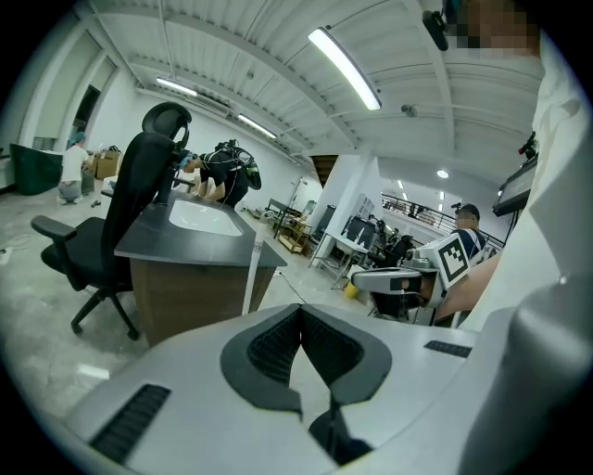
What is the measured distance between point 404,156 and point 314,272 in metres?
2.76

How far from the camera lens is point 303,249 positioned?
310.5 cm

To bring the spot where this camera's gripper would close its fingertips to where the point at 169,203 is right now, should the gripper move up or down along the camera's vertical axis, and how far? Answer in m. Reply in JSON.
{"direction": "up", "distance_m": 0.194}

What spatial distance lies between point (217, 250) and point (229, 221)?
364mm

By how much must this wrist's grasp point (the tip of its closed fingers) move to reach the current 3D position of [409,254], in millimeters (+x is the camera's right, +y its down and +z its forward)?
(198, -19, 108)

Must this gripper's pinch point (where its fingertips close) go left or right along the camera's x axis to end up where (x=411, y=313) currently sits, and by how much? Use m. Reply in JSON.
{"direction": "right", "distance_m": 0.175}

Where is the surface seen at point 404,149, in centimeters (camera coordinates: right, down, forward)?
(197.3, -159.3, 197.0)

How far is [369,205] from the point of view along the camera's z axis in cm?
415.1

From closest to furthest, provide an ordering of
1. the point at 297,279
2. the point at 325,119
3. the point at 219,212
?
the point at 219,212 < the point at 297,279 < the point at 325,119

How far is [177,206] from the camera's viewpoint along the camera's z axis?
1.697 feet

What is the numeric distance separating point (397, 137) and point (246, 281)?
3066 millimetres

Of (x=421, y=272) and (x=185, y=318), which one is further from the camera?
(x=185, y=318)

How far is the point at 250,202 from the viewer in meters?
4.70

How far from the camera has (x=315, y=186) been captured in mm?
4905

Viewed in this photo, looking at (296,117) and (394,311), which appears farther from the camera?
(296,117)

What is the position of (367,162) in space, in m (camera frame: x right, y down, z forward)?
(1.395, -1.463, 2.442)

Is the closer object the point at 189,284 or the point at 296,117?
the point at 189,284

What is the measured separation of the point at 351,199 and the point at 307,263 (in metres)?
1.51

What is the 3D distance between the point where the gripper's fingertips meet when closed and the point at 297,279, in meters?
1.94

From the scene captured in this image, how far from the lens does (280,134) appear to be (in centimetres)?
341.1

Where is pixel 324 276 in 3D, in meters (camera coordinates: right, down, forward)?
(0.493, 0.732, 2.437)

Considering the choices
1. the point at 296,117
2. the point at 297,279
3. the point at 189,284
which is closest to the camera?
the point at 189,284

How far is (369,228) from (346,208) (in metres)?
0.59

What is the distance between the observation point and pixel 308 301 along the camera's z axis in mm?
1559

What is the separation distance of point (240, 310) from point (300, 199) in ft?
15.49

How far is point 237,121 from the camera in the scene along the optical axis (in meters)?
3.42

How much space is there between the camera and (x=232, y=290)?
0.44 meters
